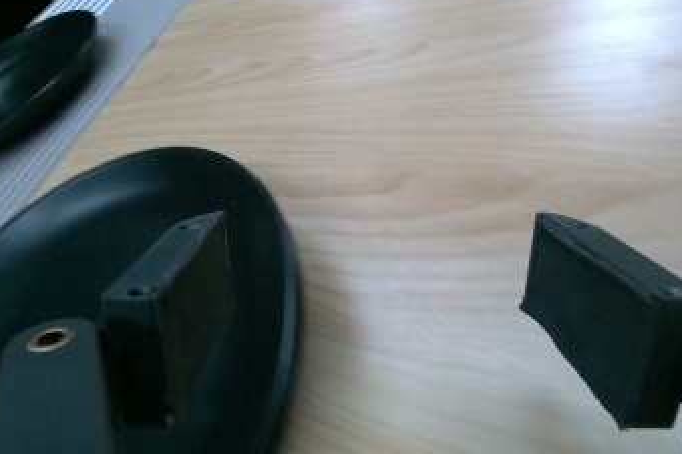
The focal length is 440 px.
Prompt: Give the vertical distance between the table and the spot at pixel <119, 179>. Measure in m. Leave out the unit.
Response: 0.031

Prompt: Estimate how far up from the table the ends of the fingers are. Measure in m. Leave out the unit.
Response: 0.064

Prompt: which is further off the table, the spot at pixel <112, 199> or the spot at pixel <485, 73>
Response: spot at pixel <112, 199>

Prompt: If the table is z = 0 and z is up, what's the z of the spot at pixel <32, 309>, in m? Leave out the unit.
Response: 0.018

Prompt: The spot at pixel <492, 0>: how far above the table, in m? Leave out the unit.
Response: 0.000

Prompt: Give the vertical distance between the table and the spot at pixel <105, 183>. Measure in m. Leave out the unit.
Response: 0.032

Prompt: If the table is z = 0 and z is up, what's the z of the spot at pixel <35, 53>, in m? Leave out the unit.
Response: 0.015

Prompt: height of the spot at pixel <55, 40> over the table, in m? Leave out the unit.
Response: 0.018

